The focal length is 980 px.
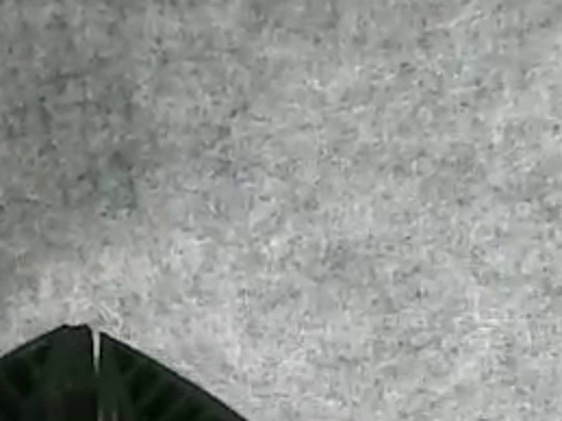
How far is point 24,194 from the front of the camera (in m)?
0.187

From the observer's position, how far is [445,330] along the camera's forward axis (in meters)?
0.208

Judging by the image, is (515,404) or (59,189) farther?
(515,404)

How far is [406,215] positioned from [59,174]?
68 mm

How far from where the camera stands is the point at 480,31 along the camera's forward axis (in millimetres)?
182

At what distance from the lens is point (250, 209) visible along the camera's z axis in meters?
0.192

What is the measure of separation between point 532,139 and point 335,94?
0.127 feet

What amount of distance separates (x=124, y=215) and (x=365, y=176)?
0.155ft

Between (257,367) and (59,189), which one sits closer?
(59,189)

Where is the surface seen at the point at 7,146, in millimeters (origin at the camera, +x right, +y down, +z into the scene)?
(-52, -12, 182)

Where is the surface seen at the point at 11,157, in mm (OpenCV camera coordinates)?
(-52, -10, 183)

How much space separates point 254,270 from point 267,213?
0.042ft

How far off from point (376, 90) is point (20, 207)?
0.072m

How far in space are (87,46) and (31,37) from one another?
0.41 inches

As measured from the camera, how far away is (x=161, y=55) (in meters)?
0.177

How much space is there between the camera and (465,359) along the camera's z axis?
212 millimetres

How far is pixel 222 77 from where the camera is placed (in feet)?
0.591

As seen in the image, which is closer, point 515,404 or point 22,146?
point 22,146

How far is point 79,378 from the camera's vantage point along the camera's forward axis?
120 mm

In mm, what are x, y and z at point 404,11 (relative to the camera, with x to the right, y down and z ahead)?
(22, -36, 179)

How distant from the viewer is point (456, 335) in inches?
8.24
